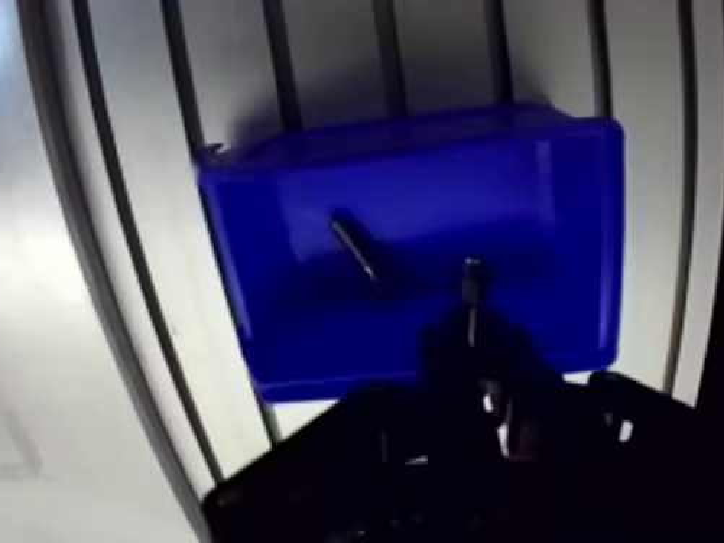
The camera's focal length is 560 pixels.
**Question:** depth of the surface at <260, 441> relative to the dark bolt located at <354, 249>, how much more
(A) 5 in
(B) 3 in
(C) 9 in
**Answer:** B

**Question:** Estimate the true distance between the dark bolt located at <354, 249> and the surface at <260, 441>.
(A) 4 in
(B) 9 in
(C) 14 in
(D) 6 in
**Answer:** D

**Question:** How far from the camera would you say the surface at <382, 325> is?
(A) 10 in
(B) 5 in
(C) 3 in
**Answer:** A

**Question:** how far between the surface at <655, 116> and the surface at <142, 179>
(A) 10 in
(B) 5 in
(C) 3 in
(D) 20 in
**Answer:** A

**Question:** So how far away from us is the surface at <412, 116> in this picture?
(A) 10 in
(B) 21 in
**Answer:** A

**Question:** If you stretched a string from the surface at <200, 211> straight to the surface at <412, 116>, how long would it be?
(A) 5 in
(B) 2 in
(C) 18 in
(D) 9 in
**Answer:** A

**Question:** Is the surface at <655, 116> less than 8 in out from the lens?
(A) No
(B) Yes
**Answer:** A

